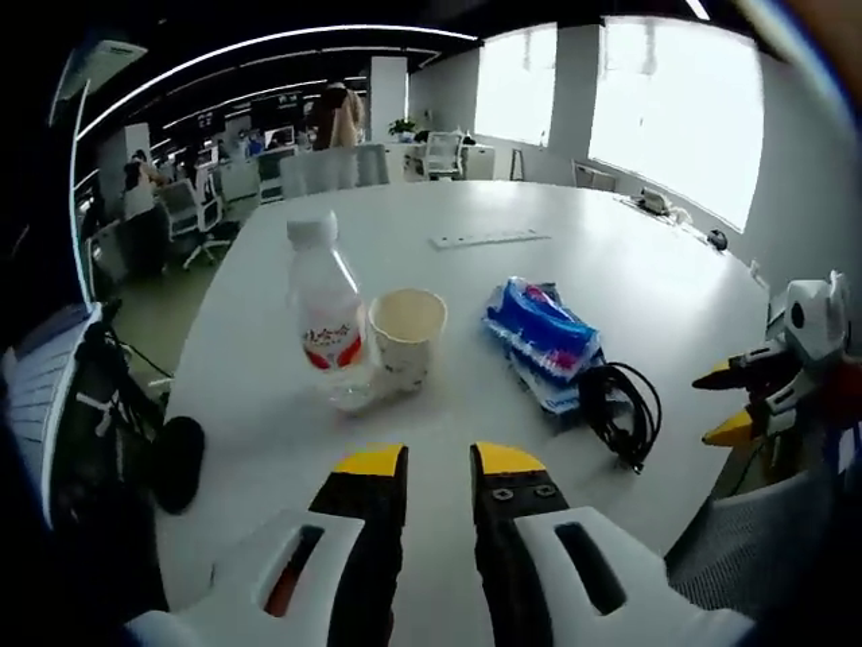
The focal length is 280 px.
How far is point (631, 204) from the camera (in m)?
1.25
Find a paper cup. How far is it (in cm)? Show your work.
Position in the image: (406, 317)
Opposite edges: (408, 289), (408, 390)
Apparent size = 390 - 289 = 101 px
Physical size ≈ 9.4 cm
Distance from the camera = focal length · physical size / apparent size = 280 · 9.4 / 101 = 26.1 cm
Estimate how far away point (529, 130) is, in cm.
296.2
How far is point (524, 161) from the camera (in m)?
1.41
